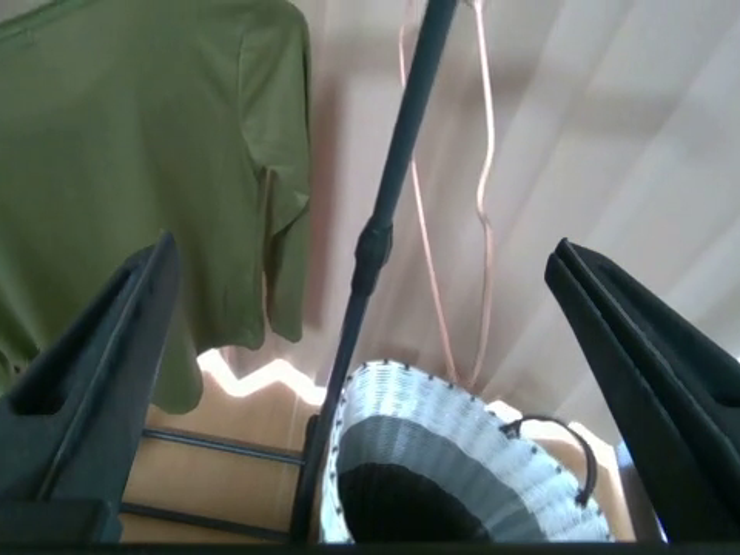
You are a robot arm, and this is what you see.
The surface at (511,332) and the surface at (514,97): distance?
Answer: Roughly 552mm in a straight line.
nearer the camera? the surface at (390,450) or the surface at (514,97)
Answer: That would be the surface at (514,97).
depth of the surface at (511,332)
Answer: 1096mm, roughly.
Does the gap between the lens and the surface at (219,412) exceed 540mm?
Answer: yes
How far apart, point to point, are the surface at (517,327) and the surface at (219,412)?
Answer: About 696mm apart.
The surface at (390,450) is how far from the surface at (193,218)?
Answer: Around 674mm.
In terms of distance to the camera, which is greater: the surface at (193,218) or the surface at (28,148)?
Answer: The surface at (193,218) is farther.
